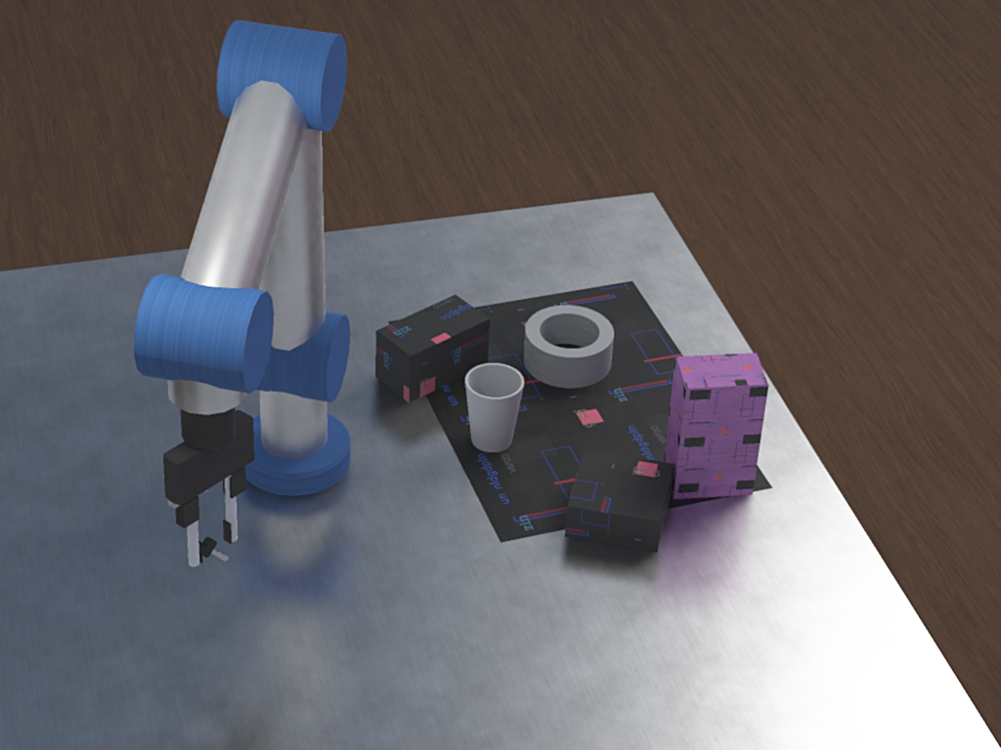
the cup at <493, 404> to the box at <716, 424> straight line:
0.26m
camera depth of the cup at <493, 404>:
2.52m
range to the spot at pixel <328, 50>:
2.17m
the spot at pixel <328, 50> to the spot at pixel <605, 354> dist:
0.67m
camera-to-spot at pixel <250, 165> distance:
2.13m
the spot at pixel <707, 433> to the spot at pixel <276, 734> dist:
0.62m
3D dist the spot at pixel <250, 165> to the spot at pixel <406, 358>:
0.53m
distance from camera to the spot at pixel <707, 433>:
2.47m
